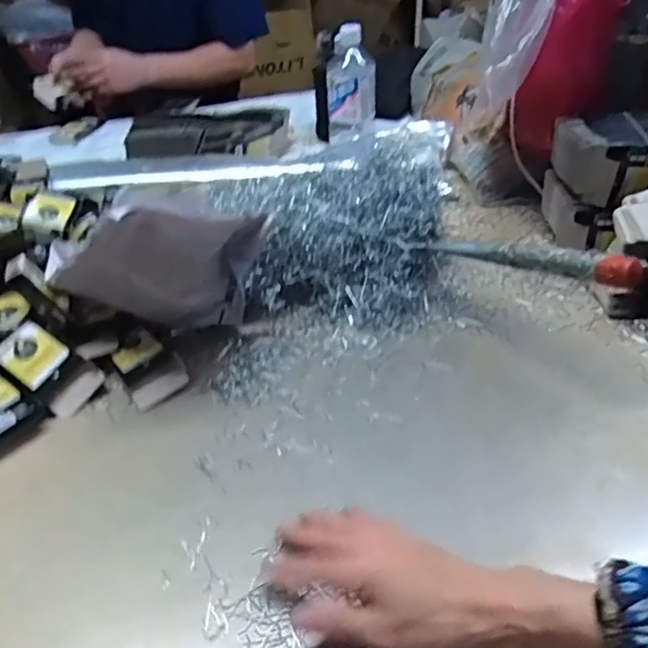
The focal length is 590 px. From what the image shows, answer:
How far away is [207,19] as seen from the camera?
4.289 feet

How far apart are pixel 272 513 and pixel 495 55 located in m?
0.560

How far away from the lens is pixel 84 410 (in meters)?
0.557

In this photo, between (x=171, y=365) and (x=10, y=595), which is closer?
(x=10, y=595)

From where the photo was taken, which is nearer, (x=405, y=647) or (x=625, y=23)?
(x=405, y=647)

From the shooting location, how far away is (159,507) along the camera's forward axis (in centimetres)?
47.0

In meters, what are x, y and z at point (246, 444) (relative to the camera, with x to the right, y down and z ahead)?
(-0.068, 0.104, 0.514)

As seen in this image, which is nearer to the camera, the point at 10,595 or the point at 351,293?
the point at 10,595

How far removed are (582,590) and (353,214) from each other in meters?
0.424

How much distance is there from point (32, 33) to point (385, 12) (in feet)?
4.553

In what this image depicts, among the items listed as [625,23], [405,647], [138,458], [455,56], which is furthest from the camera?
[455,56]

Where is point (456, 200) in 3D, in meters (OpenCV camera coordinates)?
(0.189, -0.176, 0.847)

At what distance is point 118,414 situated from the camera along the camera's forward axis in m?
0.551

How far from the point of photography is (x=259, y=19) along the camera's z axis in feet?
4.134

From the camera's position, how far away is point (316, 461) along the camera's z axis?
0.498 m

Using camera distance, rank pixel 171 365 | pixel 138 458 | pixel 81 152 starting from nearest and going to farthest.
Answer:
1. pixel 138 458
2. pixel 171 365
3. pixel 81 152

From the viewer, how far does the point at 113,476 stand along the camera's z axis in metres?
0.497

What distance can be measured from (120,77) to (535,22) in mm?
823

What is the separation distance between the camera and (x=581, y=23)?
661 millimetres

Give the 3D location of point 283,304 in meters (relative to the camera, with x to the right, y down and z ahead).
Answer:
(-0.044, -0.022, 0.650)

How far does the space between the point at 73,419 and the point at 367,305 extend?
1.018 feet

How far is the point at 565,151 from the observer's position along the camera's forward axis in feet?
2.200

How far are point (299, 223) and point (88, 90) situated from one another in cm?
79.4
